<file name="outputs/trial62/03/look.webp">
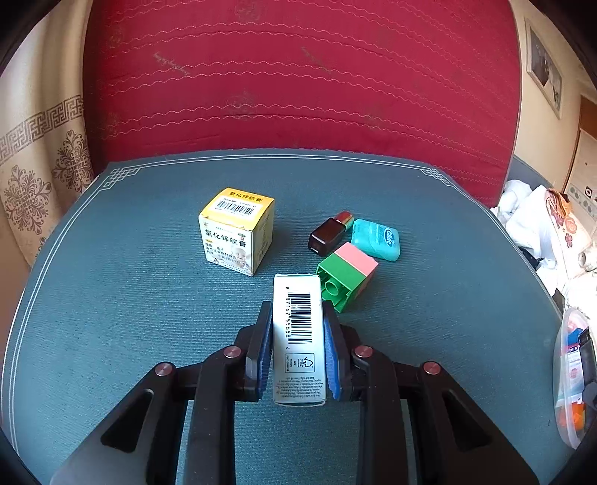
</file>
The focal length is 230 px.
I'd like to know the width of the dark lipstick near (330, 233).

Just about 2.4 centimeters.

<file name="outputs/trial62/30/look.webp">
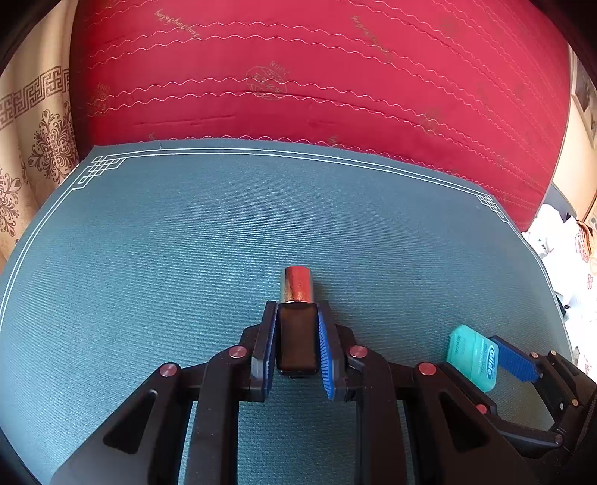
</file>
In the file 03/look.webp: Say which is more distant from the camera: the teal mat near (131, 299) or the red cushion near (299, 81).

The red cushion is more distant.

